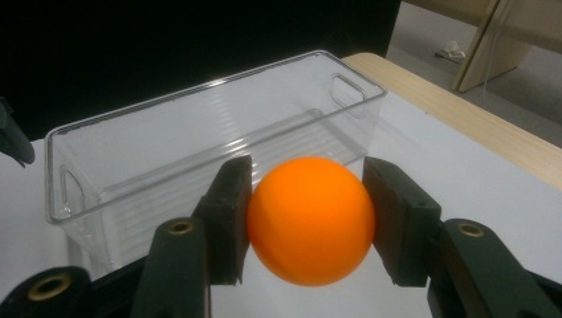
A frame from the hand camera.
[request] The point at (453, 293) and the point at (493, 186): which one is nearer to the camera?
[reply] the point at (453, 293)
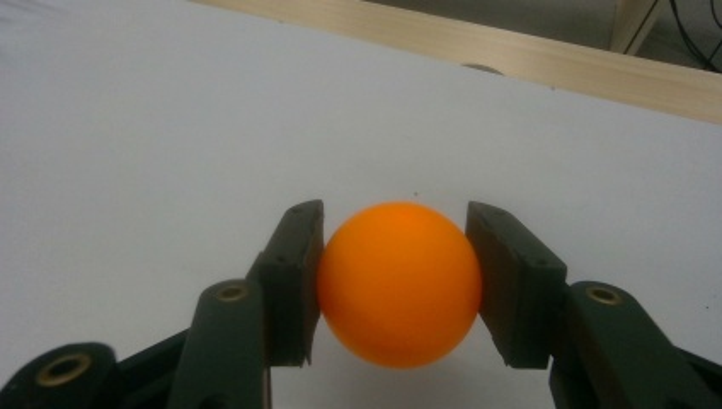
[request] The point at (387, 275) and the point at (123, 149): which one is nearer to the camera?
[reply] the point at (387, 275)
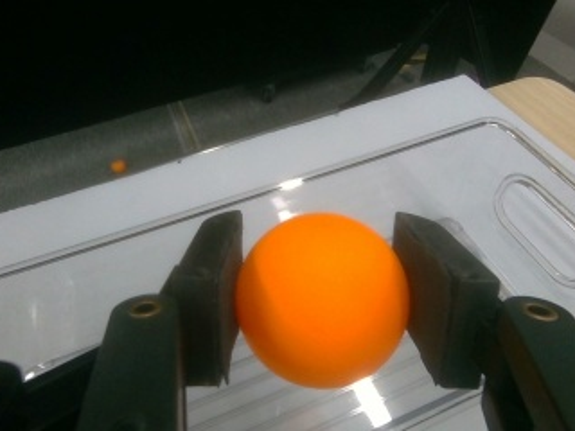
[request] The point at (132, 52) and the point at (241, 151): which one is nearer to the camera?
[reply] the point at (241, 151)
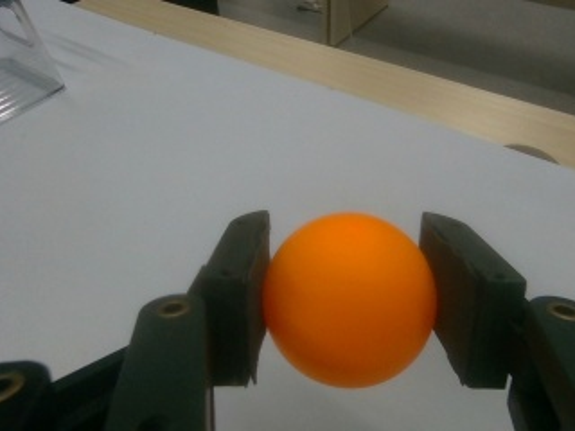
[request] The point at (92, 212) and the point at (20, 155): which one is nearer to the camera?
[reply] the point at (92, 212)
